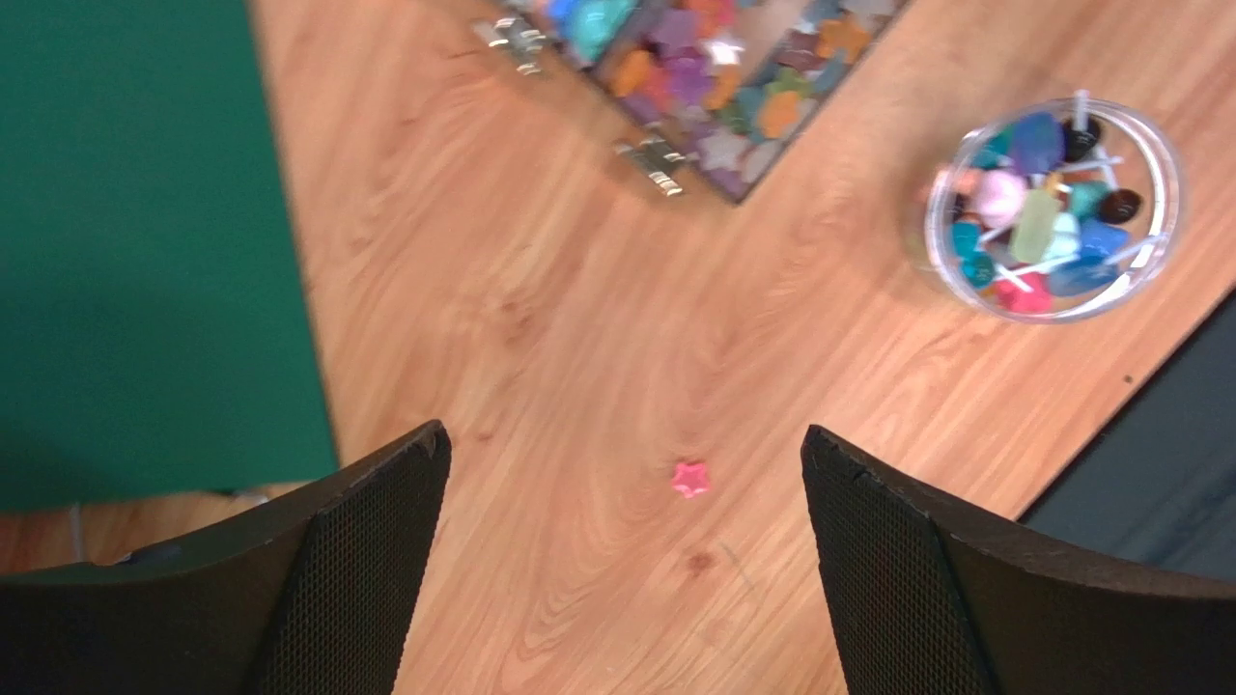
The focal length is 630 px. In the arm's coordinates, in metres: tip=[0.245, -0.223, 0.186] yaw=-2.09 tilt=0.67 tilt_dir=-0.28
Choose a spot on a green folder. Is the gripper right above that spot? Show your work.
Green folder: pixel (145, 246)
Going straight down, the gripper lands at: (690, 313)
Offset right in the picture ≈ -0.298 m
Offset up in the picture ≈ 0.030 m
Picture right, in the arm's axes = (cos(yaw), sin(yaw)) = (cos(-2.09), sin(-2.09)) = (-0.496, -0.868)
Picture up, in the arm's axes = (-sin(yaw), cos(yaw)) = (0.868, -0.496)
Move = offset right × picture right + offset up × picture up = -0.298 × (-0.496, -0.868) + 0.030 × (0.868, -0.496) = (0.174, 0.244) m
New position = tip + move = (0.245, -0.223) + (0.174, 0.244) = (0.419, 0.021) m
Length of the move = √(0.174² + 0.244²) = 0.300 m
Lined up (within 0.02 m)? 0.300 ≥ 0.02, so no
